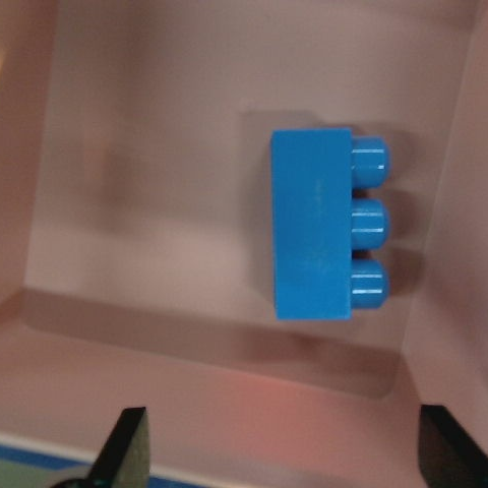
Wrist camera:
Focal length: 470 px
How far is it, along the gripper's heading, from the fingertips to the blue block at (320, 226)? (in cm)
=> 8
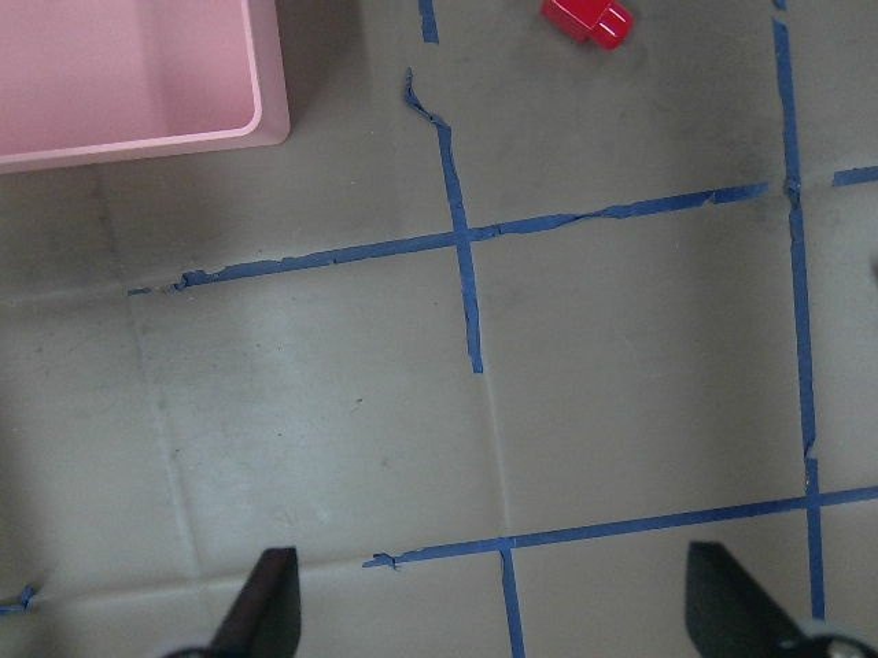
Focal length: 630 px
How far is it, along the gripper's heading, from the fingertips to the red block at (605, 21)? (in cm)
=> 27
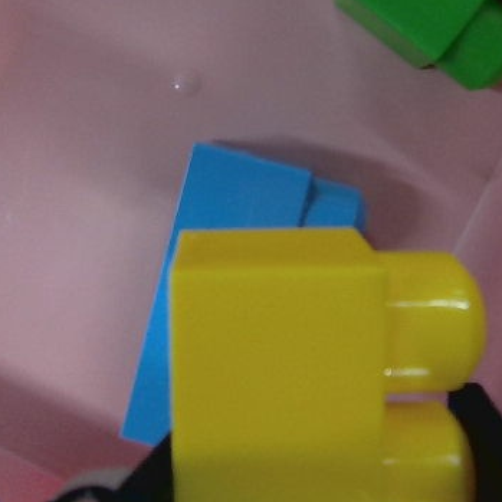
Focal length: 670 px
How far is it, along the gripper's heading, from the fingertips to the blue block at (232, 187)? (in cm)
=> 5
